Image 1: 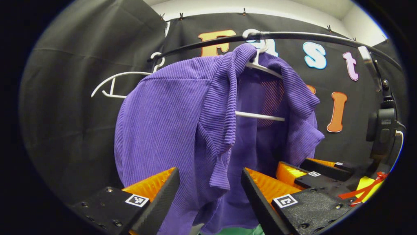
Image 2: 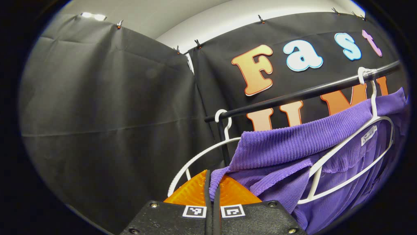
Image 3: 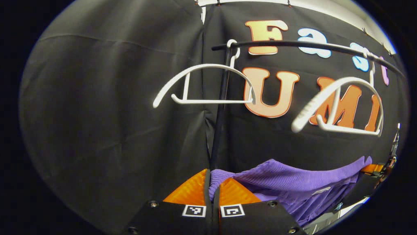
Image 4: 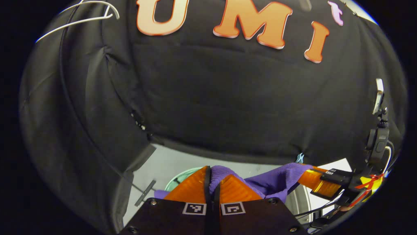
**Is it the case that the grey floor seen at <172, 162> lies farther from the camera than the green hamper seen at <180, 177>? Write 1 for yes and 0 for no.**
1

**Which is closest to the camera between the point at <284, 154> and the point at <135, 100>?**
The point at <135, 100>.

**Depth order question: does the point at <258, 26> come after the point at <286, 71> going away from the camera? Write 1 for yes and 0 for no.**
0

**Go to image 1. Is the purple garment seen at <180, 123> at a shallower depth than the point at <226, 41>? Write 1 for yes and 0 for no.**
1

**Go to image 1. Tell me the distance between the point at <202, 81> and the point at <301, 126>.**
About 17.0 centimeters.

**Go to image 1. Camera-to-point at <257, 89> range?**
About 23.0 centimeters.

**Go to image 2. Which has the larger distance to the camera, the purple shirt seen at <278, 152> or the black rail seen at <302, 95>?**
The black rail.

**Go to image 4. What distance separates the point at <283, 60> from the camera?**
About 51.4 centimeters.

